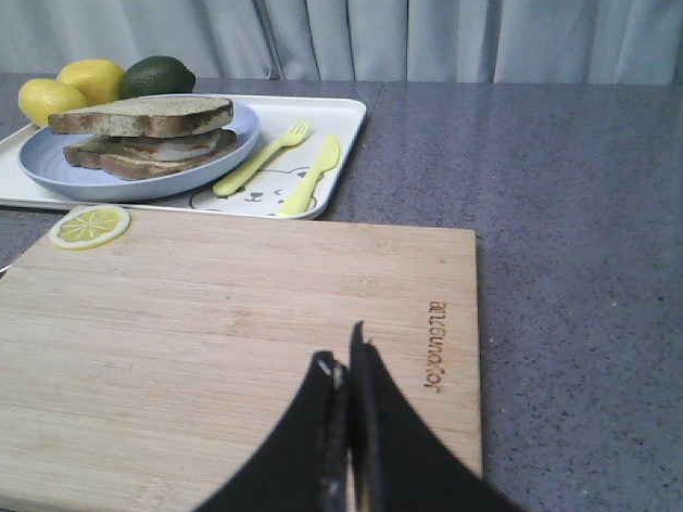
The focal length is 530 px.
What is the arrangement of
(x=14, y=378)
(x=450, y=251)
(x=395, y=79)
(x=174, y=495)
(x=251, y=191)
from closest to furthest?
1. (x=174, y=495)
2. (x=14, y=378)
3. (x=450, y=251)
4. (x=251, y=191)
5. (x=395, y=79)

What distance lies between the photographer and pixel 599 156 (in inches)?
20.21

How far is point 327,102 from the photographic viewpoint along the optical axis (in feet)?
2.053

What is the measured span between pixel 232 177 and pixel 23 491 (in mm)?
304

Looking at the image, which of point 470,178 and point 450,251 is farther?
point 470,178

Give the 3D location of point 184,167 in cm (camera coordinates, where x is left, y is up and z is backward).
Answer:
(13.9, 7.8, -46.9)

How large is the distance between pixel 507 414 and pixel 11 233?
409 millimetres

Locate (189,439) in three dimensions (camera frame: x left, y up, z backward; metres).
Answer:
(0.074, -0.090, -0.264)

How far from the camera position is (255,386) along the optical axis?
0.942 ft

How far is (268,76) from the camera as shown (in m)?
0.736

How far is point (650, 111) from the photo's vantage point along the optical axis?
59.2 centimetres

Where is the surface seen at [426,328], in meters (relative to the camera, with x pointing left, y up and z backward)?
(-0.050, -0.042, -0.316)

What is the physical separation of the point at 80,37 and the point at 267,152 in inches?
17.40

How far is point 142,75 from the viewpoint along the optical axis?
0.597 m

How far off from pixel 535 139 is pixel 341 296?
0.322 m

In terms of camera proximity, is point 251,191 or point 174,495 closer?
point 174,495

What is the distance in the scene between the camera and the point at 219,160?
0.462 m

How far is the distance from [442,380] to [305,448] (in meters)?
0.220

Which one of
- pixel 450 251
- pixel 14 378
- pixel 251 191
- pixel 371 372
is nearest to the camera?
pixel 371 372

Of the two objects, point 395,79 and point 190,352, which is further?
point 395,79

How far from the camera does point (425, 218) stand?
0.440 m

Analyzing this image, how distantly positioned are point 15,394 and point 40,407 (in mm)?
20

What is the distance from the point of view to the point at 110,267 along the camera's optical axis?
1.236 feet
